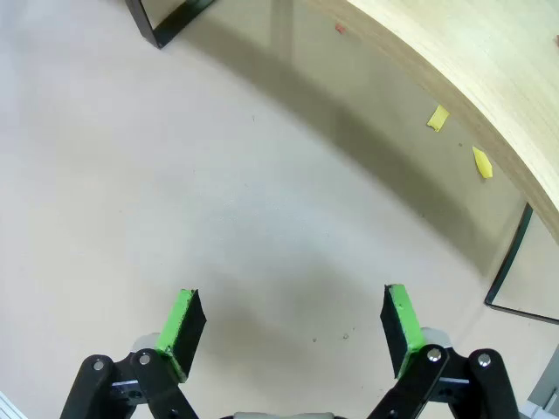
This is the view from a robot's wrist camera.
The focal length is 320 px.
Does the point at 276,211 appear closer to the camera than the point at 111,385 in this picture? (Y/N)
N

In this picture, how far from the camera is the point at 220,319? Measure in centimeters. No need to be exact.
23 centimetres

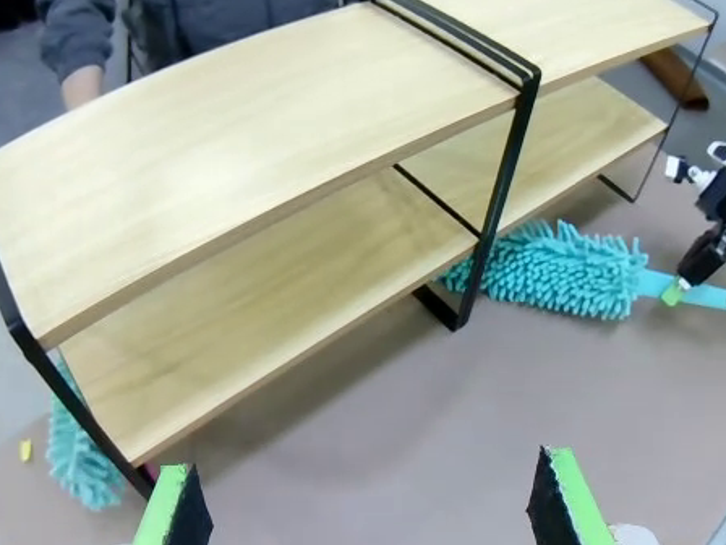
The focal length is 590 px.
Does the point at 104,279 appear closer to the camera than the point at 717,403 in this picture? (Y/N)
Y

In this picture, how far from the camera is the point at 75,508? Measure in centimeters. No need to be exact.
55 centimetres

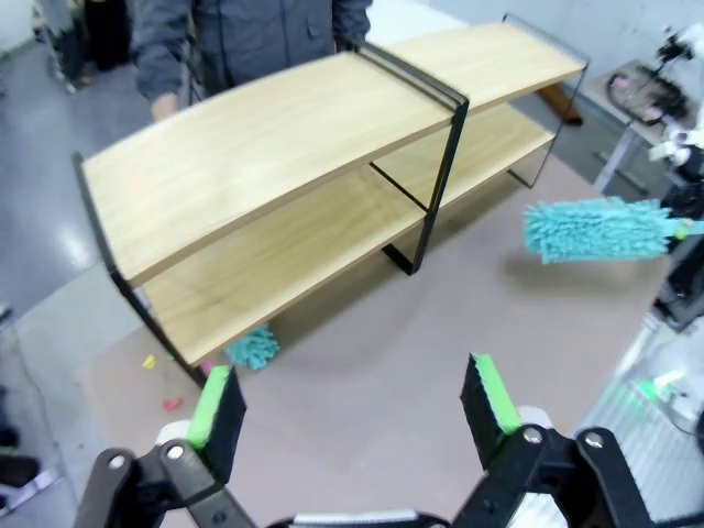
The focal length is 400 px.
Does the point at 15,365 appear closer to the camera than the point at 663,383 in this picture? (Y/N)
N

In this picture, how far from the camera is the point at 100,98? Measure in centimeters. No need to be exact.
254 centimetres

